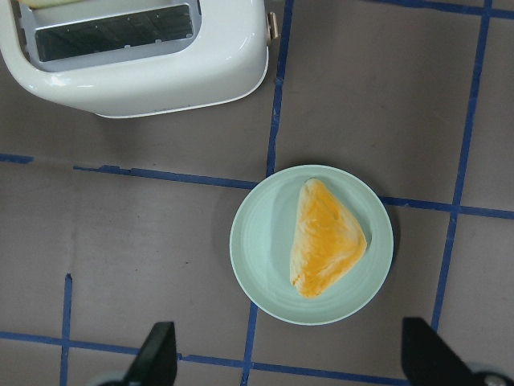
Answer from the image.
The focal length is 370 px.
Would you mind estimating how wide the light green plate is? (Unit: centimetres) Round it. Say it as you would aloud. twenty centimetres
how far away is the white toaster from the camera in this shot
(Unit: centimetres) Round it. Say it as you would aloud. thirty centimetres
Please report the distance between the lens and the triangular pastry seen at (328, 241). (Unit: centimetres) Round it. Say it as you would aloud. forty-two centimetres
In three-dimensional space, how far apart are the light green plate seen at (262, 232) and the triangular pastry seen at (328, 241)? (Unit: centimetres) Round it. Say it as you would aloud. nine centimetres
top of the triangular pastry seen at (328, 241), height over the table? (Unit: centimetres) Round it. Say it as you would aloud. five centimetres
